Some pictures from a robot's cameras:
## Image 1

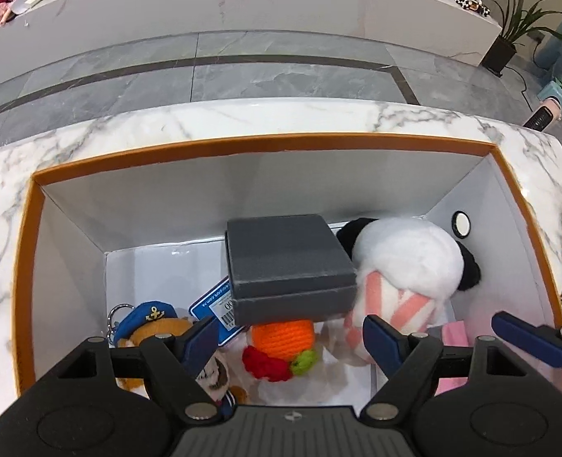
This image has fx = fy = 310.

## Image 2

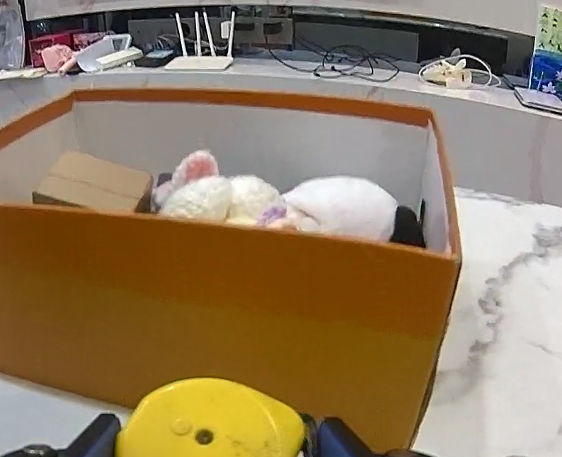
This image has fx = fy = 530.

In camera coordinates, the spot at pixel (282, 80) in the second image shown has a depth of 155.2 centimetres.
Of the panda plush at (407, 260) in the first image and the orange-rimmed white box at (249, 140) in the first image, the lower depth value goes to the orange-rimmed white box.
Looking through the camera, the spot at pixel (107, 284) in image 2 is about 23.5 centimetres away.
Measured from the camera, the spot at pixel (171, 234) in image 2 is 21.5 centimetres away.
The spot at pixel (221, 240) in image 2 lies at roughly 21.1 centimetres from the camera.
